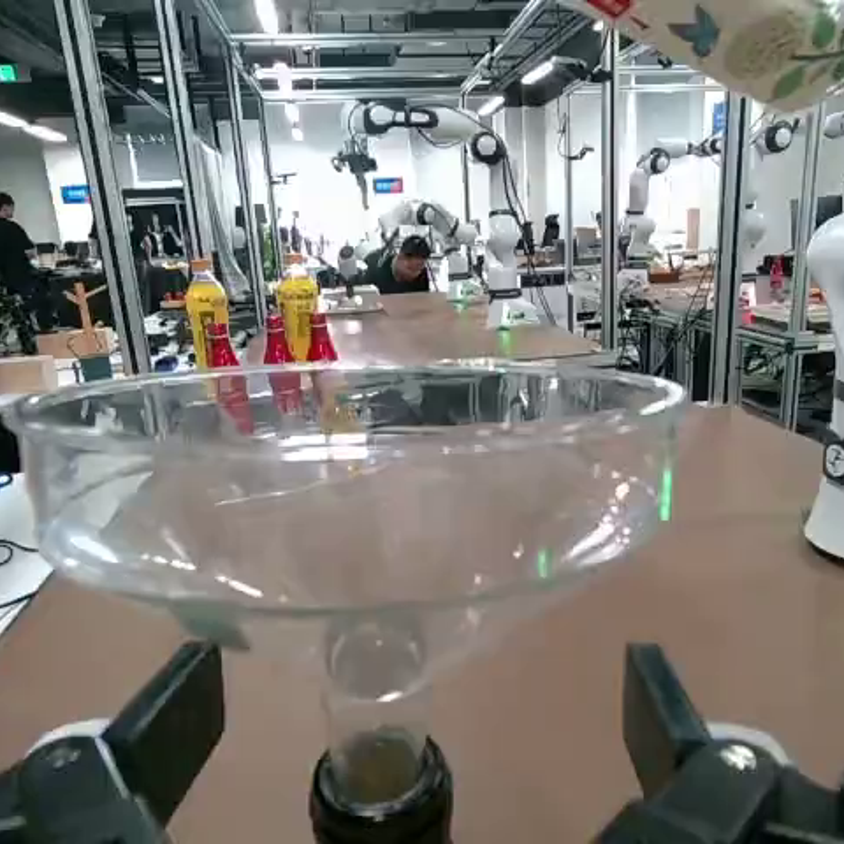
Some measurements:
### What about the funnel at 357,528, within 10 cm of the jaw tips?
yes

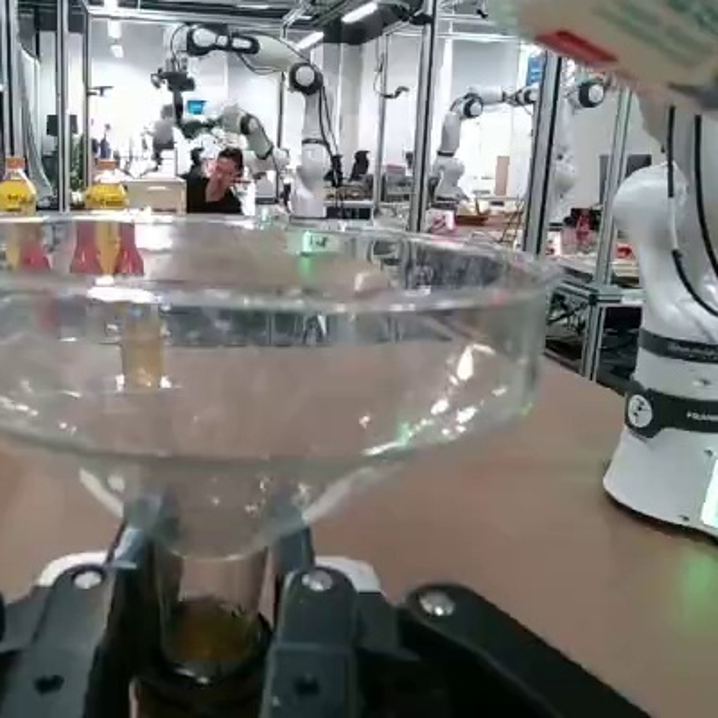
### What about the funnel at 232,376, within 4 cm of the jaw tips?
no

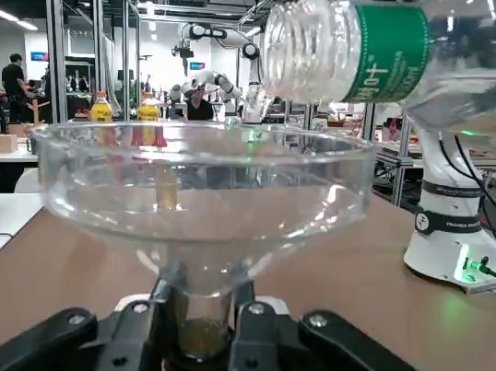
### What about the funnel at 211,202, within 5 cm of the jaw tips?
no

